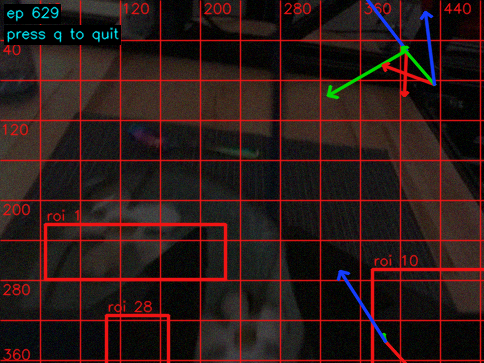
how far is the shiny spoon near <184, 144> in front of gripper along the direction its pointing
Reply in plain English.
About 9.9 inches, forward only.
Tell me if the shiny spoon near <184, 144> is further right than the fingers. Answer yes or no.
no
